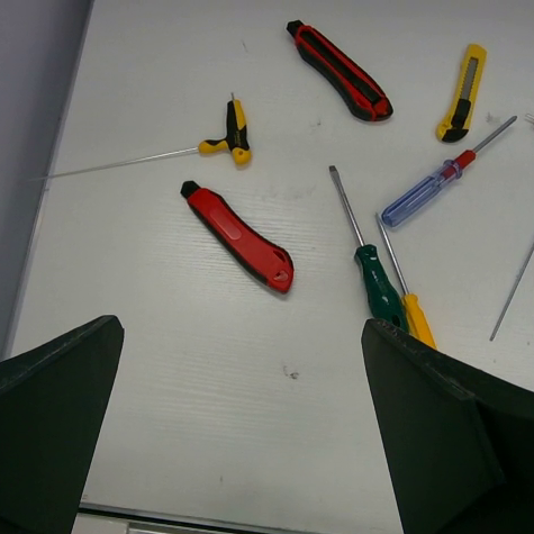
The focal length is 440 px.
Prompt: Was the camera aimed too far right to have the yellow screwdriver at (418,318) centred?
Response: No.

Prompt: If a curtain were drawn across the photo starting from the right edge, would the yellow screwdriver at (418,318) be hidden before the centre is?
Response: Yes.

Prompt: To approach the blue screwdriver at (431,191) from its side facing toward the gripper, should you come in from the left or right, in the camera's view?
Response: Left.

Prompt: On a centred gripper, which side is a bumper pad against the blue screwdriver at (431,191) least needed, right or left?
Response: Left.

